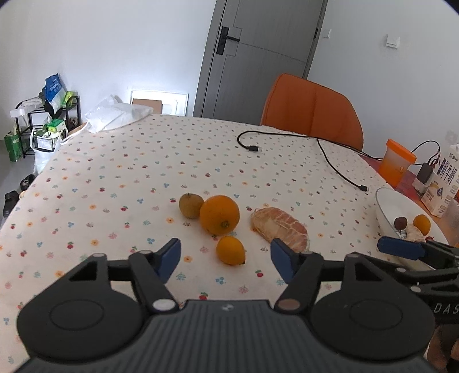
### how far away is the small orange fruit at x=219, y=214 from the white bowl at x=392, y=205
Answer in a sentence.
The estimated distance from the small orange fruit at x=219, y=214 to the white bowl at x=392, y=205 is 347 millimeters.

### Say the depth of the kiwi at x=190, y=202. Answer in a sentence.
Along the camera's viewing axis, the kiwi at x=190, y=202 is 215 millimeters out.

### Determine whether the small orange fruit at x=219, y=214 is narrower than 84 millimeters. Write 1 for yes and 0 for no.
1

